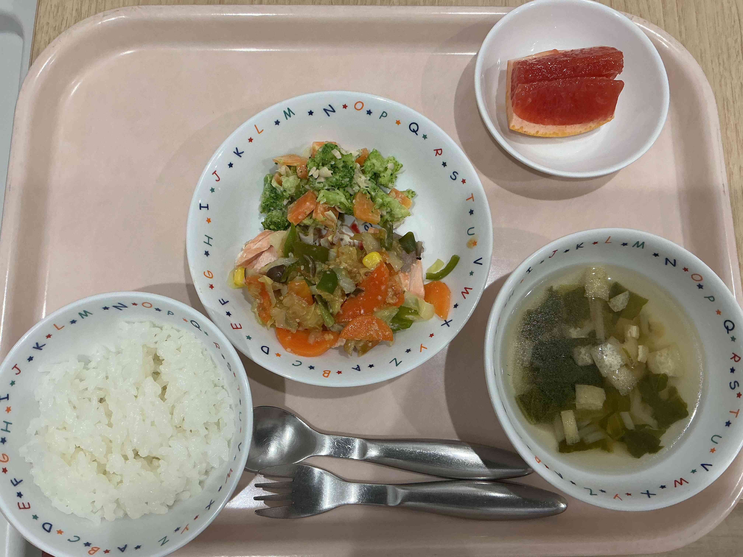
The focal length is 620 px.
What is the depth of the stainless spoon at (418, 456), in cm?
29.5
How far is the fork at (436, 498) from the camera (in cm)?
29.2
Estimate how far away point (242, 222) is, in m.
0.293
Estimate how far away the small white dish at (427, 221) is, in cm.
30.8
